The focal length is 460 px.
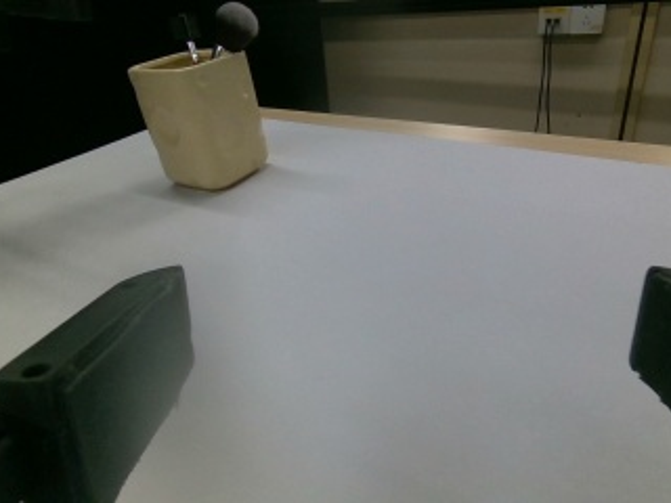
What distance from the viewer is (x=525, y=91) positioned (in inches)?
53.27

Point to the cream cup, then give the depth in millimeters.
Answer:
(202, 118), 386 millimeters

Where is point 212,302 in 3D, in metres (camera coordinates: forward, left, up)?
(0.282, 0.074, -0.031)

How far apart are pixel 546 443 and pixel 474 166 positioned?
0.268 m

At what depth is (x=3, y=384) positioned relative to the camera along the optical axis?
57 mm

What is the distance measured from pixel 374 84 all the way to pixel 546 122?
0.613 metres

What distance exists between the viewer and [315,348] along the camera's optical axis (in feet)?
0.767

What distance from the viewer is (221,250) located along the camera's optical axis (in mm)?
334

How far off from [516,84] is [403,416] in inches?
55.41

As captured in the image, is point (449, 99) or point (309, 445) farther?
point (449, 99)

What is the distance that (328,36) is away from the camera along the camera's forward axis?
1.648 m

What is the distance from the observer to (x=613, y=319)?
215 millimetres

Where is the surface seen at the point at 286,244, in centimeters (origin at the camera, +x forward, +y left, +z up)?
(32.6, 3.4, 0.5)

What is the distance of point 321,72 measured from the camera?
56.10 inches

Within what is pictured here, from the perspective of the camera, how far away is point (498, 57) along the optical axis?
4.434ft

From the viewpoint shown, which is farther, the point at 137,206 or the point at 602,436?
the point at 137,206

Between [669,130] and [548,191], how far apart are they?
121.1cm

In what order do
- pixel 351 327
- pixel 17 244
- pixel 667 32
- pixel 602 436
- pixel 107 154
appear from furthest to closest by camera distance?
pixel 667 32 → pixel 107 154 → pixel 17 244 → pixel 351 327 → pixel 602 436
